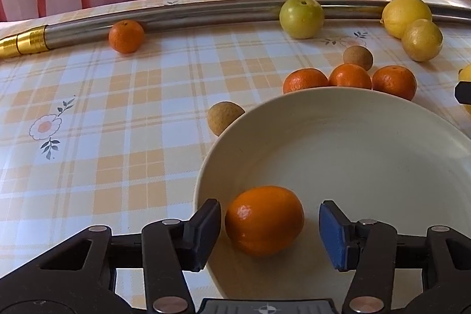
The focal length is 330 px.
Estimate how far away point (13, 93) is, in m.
0.263
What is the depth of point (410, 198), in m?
0.203
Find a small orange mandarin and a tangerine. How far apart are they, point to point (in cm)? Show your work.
Small orange mandarin: at (302, 79), depth ≈ 24.9 cm
Tangerine: at (347, 75), depth ≈ 25.6 cm
Difference in the image plane ≈ 3.6 cm
Depth difference = 25.6 − 24.9 = 0.7 cm
Distance = √(difference in the image plane² + depth difference²) = √(3.6² + 0.7²) = 3.7 cm
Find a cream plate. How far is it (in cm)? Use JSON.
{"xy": [369, 151], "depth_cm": 23.0}
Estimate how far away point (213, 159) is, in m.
0.187
